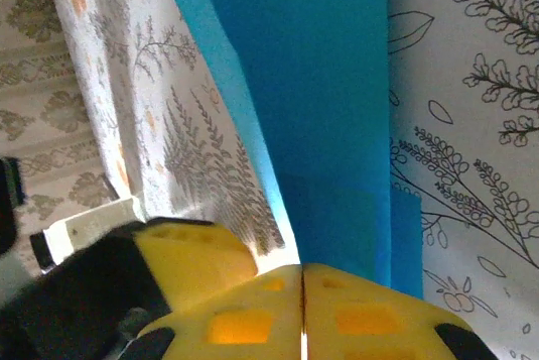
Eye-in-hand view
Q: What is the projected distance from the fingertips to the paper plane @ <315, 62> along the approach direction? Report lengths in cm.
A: 1.4 centimetres or so.
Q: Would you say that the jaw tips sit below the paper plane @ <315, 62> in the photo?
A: Yes.
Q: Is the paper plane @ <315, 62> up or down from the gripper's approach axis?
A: The gripper should go up.
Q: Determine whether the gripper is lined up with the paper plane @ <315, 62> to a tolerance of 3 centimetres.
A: No
